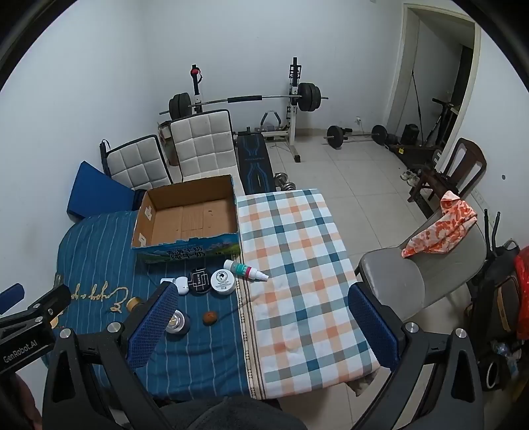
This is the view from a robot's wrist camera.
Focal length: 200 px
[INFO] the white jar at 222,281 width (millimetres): 70
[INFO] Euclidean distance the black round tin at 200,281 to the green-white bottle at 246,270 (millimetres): 138
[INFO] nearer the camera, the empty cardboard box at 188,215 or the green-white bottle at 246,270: green-white bottle
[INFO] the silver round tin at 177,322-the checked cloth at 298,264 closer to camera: silver round tin
